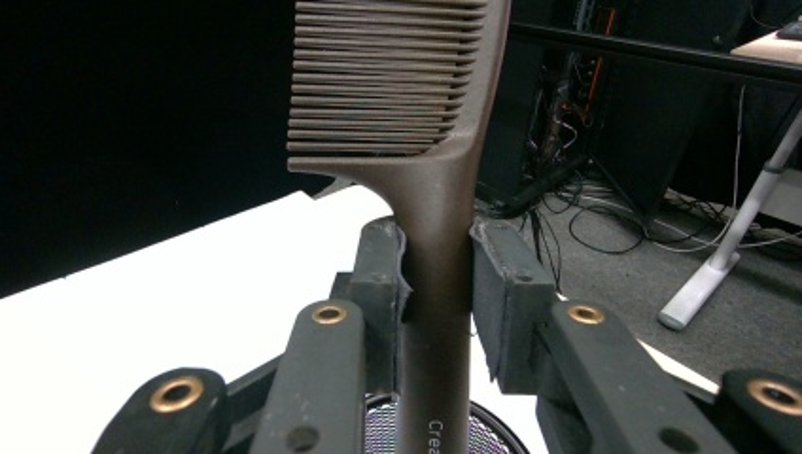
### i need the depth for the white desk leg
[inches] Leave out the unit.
48.1

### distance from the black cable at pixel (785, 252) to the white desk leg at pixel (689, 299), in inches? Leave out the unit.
23.0

